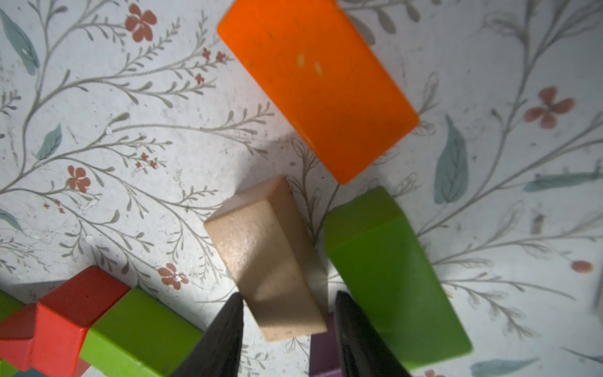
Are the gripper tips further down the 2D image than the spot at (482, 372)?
no

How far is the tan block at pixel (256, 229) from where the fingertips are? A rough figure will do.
4 centimetres

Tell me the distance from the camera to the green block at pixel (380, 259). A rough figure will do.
7 centimetres

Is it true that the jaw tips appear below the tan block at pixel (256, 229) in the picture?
yes

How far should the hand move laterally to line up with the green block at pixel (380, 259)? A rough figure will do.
right 3 centimetres

